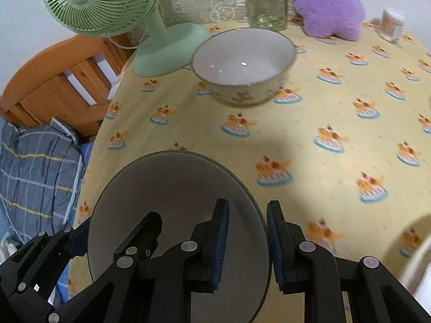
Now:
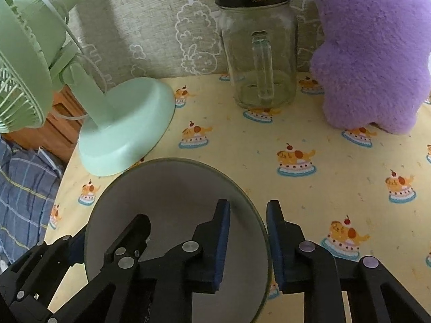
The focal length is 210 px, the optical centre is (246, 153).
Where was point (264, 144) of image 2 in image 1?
hidden
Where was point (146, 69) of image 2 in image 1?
[183, 20]
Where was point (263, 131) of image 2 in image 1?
hidden
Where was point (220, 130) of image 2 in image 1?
hidden
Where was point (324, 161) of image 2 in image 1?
[309, 48]
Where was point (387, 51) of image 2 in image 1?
out of view
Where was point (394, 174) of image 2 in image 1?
[351, 54]
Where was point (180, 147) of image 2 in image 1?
hidden
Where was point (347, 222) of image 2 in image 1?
[328, 69]
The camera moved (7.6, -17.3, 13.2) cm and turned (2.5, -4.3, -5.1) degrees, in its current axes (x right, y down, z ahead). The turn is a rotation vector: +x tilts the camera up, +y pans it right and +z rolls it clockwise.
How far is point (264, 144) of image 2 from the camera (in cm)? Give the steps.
In image 1: hidden, so can't triangulate
Estimated depth ≈ 22.1 cm
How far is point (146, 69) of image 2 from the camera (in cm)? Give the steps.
In image 1: (183, 20)
Lens distortion: too large to triangulate
Estimated depth ≈ 30.8 cm
